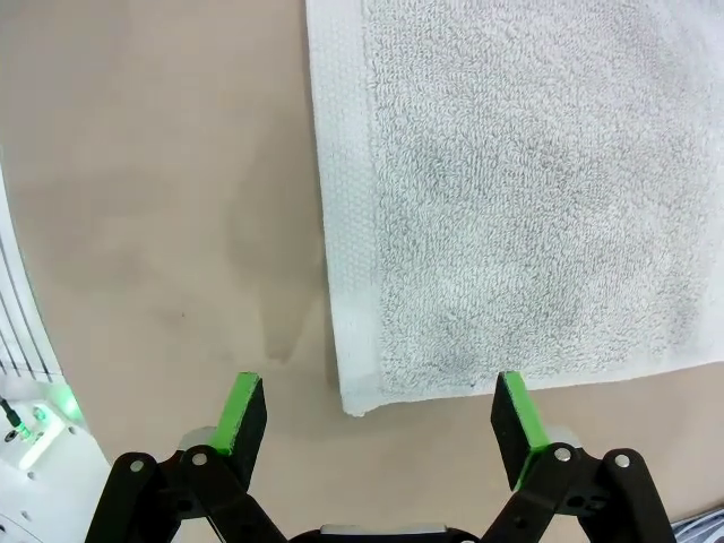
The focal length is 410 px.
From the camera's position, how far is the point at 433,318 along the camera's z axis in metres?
0.151

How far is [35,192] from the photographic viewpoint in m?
0.128

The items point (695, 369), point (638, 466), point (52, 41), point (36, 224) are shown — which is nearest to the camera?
point (638, 466)

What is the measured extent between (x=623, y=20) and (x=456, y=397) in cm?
16.4

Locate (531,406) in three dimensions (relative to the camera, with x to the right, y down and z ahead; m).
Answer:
(0.049, 0.037, 0.110)

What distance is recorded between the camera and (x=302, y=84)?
11.7cm

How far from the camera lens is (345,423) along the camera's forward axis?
0.172 metres

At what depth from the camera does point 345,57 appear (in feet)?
0.373

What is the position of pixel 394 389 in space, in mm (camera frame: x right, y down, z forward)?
(13, 45, 164)

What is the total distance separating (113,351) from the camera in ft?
0.520

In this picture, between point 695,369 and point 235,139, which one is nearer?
point 235,139

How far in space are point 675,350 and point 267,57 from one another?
217 millimetres

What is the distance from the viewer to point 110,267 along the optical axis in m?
0.142

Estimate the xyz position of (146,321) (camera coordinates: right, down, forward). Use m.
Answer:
(-0.089, 0.017, 0.152)

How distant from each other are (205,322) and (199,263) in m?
0.025

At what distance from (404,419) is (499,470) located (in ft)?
0.217

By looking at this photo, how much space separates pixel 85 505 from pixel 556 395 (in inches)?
17.98

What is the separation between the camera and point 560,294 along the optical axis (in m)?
0.146

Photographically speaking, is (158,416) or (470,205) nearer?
(470,205)

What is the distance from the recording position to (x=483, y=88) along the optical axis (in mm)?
117

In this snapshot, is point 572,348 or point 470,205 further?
point 572,348

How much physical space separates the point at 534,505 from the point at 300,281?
104mm

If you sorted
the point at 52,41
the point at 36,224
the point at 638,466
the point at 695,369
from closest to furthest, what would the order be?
the point at 638,466 < the point at 52,41 < the point at 36,224 < the point at 695,369
